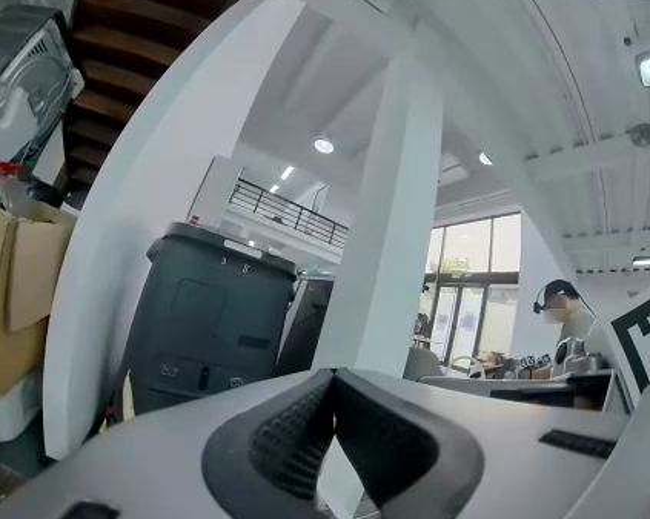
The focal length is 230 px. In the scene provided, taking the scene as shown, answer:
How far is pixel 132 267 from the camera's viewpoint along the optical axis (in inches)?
33.28

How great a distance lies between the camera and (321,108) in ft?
14.975

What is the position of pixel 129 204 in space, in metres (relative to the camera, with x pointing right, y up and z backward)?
(-0.643, 0.175, -0.623)

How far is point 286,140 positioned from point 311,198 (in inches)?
73.45

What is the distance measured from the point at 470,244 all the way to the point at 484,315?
79.60 inches

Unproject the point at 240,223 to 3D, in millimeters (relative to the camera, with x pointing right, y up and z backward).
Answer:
(-2177, 923, -5727)

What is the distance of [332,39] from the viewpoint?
9.398 feet

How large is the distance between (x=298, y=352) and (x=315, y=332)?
14.4 centimetres

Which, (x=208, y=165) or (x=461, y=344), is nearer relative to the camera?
(x=208, y=165)

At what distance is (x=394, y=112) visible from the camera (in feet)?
2.875

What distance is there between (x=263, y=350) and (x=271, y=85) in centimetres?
498.4

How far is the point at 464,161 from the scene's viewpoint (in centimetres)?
457.7

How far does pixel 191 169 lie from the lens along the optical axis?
50.14 inches

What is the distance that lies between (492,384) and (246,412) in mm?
134

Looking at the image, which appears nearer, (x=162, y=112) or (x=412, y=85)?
(x=162, y=112)

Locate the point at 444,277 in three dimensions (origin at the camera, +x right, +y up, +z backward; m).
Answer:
(3.398, -0.517, -6.112)

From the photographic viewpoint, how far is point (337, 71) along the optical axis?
3556 millimetres

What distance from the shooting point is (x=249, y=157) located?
5549mm

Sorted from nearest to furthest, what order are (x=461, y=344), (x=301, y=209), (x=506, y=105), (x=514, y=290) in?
(x=506, y=105) → (x=514, y=290) → (x=461, y=344) → (x=301, y=209)

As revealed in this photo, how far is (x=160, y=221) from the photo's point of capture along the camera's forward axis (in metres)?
1.048

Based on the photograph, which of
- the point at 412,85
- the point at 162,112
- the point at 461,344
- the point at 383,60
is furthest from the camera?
the point at 461,344

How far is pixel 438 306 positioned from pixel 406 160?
6.200 m

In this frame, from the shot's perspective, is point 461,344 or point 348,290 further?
point 461,344
